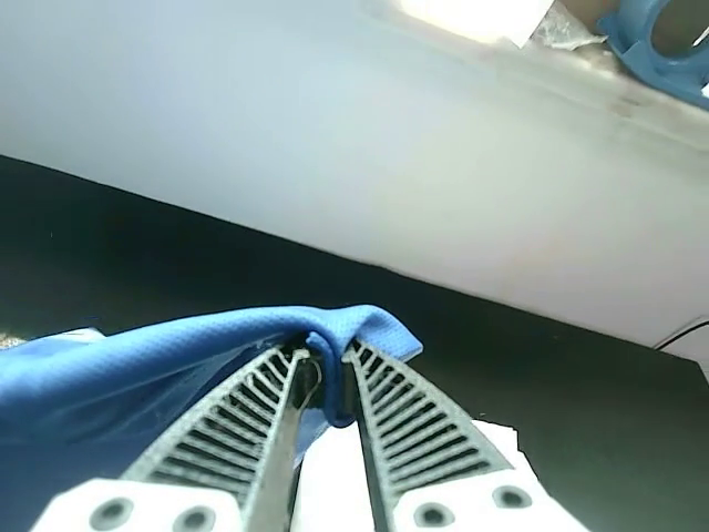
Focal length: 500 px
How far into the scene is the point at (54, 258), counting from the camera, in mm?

431 millimeters

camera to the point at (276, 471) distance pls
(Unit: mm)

94 millimeters

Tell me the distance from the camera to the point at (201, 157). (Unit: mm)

486 millimeters

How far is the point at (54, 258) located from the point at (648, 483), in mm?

555 millimeters

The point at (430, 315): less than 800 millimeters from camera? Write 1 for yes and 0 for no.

1

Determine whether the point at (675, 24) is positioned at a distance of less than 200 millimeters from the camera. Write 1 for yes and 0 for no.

0

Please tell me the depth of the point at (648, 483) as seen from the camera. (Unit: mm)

448 millimeters

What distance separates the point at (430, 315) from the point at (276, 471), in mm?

434 millimeters

